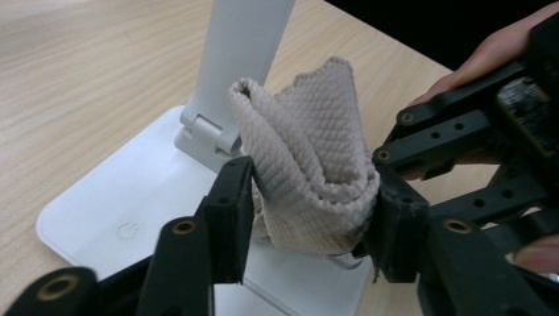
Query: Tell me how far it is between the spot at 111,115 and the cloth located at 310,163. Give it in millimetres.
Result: 187 millimetres
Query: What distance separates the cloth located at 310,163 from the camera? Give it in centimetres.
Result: 8.9 centimetres
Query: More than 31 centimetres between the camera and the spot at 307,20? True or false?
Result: true
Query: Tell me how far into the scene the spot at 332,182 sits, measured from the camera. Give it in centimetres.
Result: 8.8 centimetres
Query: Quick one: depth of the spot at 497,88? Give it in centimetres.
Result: 12.6 centimetres
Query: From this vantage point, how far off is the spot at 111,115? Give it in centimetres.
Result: 21.3 centimetres
